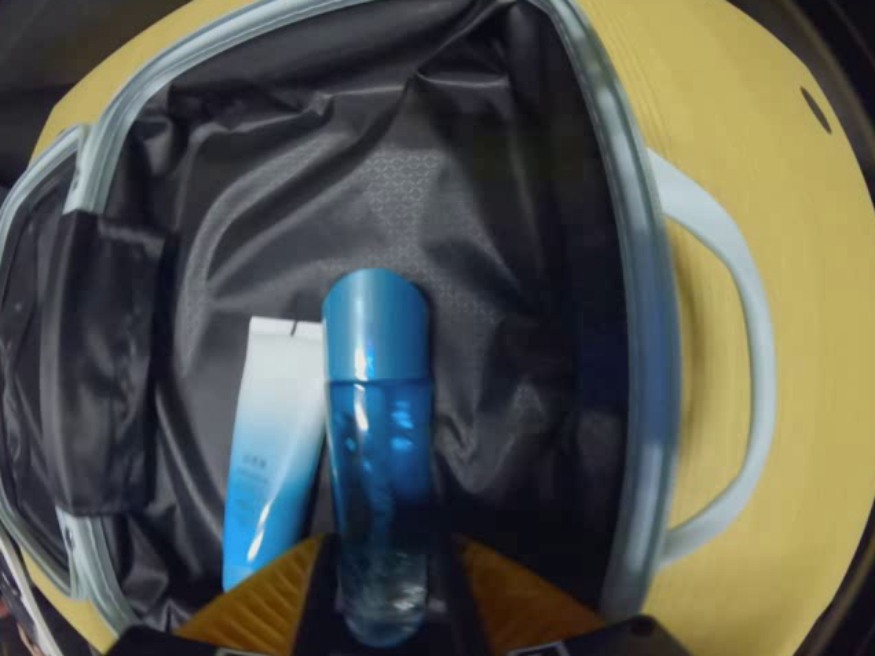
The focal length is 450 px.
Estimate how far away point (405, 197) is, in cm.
17.2
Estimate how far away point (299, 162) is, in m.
0.19
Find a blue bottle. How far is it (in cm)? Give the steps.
Position in the image: (376, 428)
Endpoints: (327, 460), (432, 456)
Size in the image = sqrt((432 - 327)**2 + (460 - 456)**2) = 105 px
Physical size ~ 3.4 cm
Depth = focal length * physical size / size in the image = 450 * 3.4 / 105 = 14.6 cm
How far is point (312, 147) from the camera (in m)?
0.18
